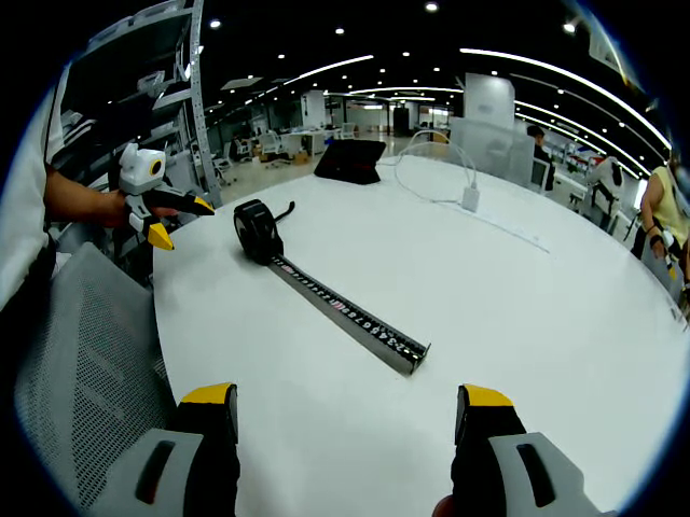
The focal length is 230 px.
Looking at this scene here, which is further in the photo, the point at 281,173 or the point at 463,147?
the point at 281,173

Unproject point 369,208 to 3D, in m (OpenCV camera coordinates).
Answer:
(0.040, -0.129, 0.441)

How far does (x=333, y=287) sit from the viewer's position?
0.270m

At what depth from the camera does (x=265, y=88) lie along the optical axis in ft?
13.623

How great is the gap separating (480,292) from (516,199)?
1.593ft

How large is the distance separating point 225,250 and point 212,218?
0.215 meters

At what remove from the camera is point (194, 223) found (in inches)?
18.92

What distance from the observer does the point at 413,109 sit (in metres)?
4.600

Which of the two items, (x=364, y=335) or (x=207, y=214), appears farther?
(x=207, y=214)

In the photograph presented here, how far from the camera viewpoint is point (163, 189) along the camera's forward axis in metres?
0.272

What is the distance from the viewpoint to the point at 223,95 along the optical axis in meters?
3.737

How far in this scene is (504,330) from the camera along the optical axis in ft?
0.663

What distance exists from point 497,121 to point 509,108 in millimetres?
424

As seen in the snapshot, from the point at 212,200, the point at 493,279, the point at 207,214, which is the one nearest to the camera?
the point at 493,279

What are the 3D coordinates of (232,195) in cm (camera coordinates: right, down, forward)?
(-162.6, -108.0, 275.2)

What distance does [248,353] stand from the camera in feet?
0.651

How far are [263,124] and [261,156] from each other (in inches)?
58.03
